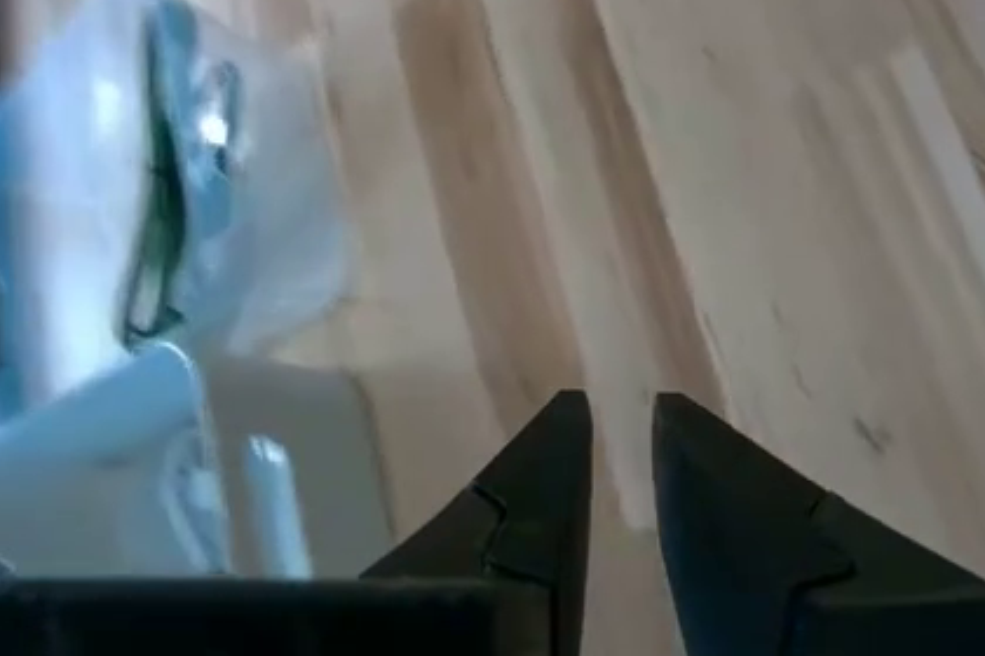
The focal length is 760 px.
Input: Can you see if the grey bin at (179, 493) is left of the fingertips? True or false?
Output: True
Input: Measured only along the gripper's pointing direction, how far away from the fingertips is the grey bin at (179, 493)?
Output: 193mm from the fingertips.
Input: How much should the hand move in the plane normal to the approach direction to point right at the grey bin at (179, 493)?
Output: It's 177mm left and 138mm down in the gripper's frame.
